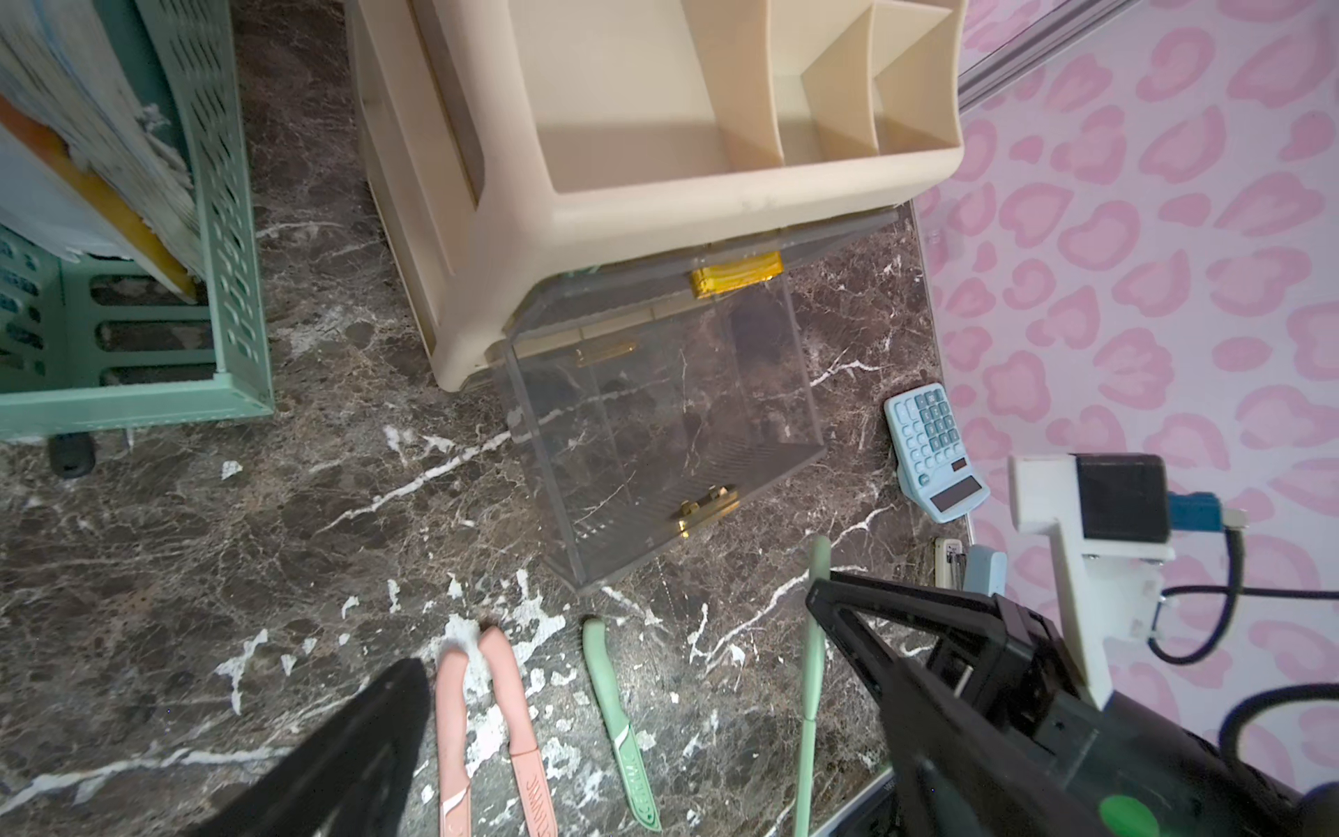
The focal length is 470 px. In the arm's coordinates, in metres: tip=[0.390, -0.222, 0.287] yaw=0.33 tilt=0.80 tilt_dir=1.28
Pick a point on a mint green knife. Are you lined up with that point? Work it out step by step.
Mint green knife: at (593, 632)
Where the gripper would land if lowered straight down: (451, 551)
Gap right in the image: about 0.102 m
Gap up in the image: about -0.061 m
Image right, in the arm's axes = (cos(yaw), sin(yaw)) = (cos(0.33), sin(0.33)) = (0.946, 0.324)
Image up, in the arm's axes = (-sin(yaw), cos(yaw)) = (-0.324, 0.946)
Move = gap right * image right + gap up * image up = 0.102 * (0.946, 0.324) + (-0.061) * (-0.324, 0.946) = (0.116, -0.025) m
New position = tip + move = (0.390, -0.222) + (0.116, -0.025) = (0.506, -0.247) m
Length of the move = sqrt(0.116^2 + (-0.025)^2) = 0.119 m
Lined up (within 0.02 m)? 0.119 >= 0.02, so no
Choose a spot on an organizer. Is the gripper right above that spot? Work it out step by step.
Organizer: at (114, 356)
Where the gripper would land if lowered straight down: (451, 551)
Gap right in the image: about -0.176 m
Gap up in the image: about 0.107 m
Image right, in the arm's axes = (cos(yaw), sin(yaw)) = (cos(0.33), sin(0.33)) = (0.946, 0.324)
Image up, in the arm's axes = (-sin(yaw), cos(yaw)) = (-0.324, 0.946)
Move = gap right * image right + gap up * image up = -0.176 * (0.946, 0.324) + 0.107 * (-0.324, 0.946) = (-0.201, 0.044) m
New position = tip + move = (0.390, -0.222) + (-0.201, 0.044) = (0.189, -0.178) m
Length of the move = sqrt((-0.201)^2 + 0.044^2) = 0.206 m
Lined up (within 0.02 m)? 0.206 >= 0.02, so no
